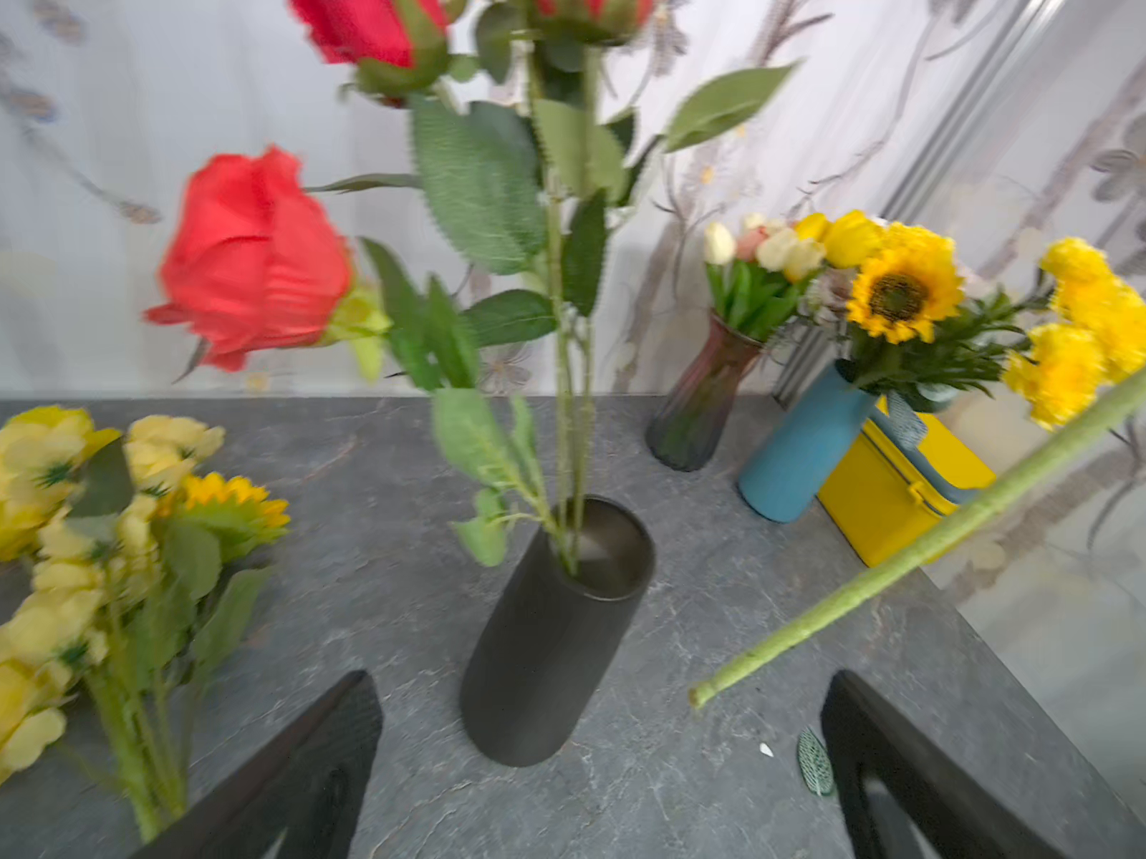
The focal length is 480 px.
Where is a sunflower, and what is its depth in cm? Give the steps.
Location: (906, 290)
Edge pixels: (886, 339), (934, 233)
Size in the image = √((934 − 886)² + (339 − 233)²) = 116 px
Physical size ≈ 10.6 cm
Depth = focal length × physical size / size in the image = 480 × 10.6 / 116 = 43.9 cm
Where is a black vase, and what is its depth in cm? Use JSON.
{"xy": [562, 618], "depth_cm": 25.9}
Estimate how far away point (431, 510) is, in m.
0.500
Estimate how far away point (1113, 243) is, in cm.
58.3
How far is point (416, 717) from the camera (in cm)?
36.6
